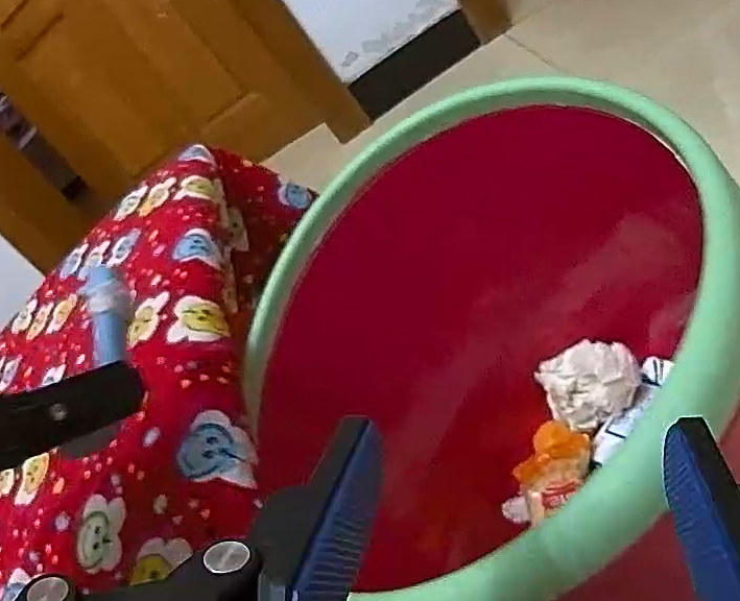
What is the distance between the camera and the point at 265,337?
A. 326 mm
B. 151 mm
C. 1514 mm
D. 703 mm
A
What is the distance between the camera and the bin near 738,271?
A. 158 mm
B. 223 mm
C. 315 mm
A
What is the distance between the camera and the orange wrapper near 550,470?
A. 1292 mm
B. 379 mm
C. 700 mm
B
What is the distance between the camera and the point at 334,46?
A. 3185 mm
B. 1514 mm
B
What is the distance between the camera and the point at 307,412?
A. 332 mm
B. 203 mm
A
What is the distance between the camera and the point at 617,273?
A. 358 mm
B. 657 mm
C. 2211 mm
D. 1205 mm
A
